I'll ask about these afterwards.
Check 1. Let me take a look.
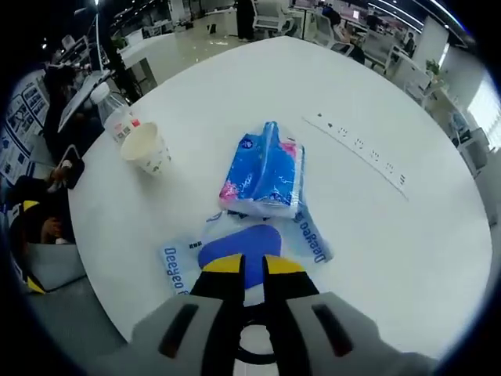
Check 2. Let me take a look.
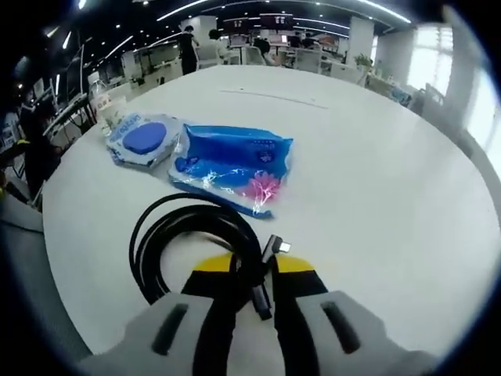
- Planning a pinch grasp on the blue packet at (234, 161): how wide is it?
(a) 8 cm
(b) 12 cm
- (a)
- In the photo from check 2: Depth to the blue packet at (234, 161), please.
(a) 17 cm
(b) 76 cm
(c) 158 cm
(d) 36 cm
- (a)
